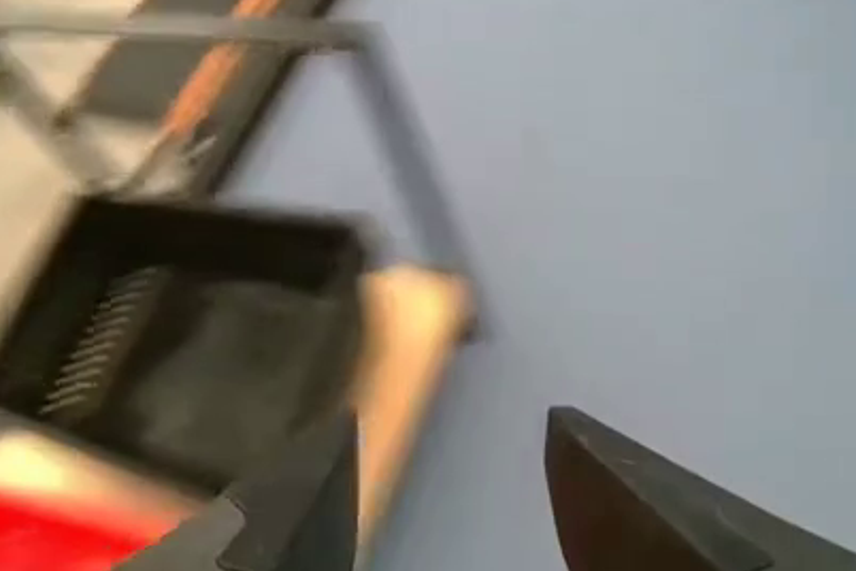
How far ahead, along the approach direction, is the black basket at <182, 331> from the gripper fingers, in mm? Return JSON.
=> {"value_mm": 204}
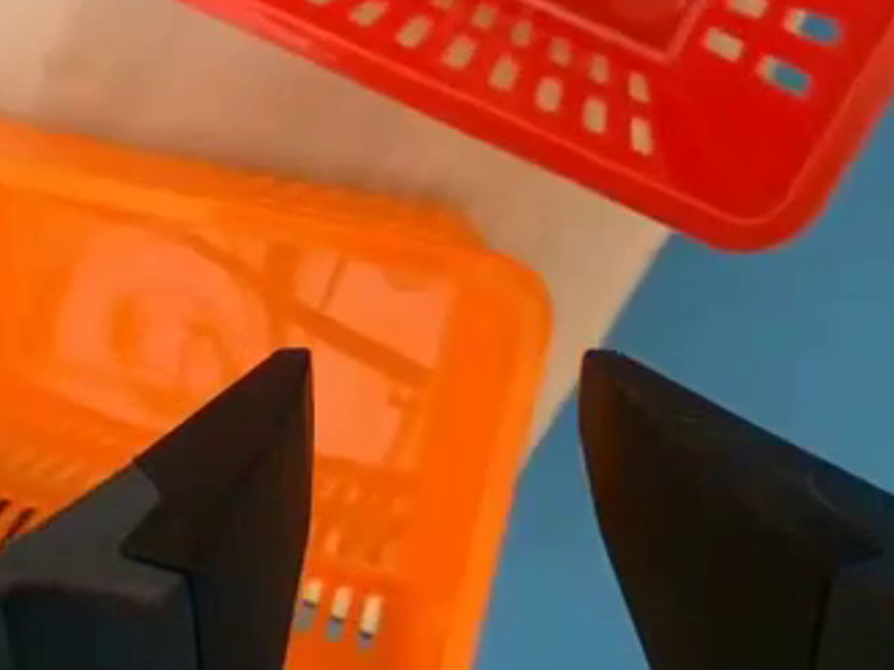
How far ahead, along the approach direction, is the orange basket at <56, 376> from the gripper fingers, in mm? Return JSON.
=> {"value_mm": 89}
